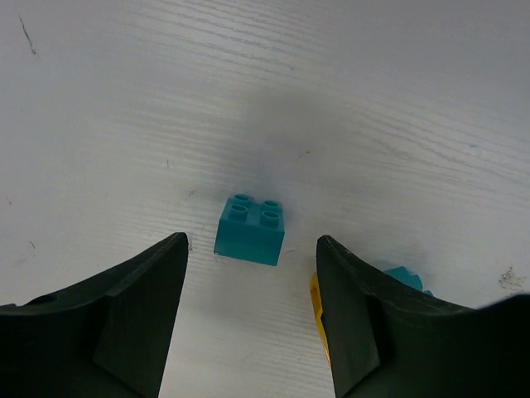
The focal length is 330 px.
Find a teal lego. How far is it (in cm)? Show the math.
Position in the image: (251, 232)
Endpoints: (220, 222), (284, 235)
Apparent size = sqrt((284 - 220)^2 + (235 - 222)^2) = 65 px
Physical size ≈ 3.1 cm
Distance from the camera = focal length * physical size / apparent size = 330 * 3.1 / 65 = 15.7 cm
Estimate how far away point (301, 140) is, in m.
0.169
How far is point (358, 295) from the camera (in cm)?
8.5
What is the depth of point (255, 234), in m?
0.153
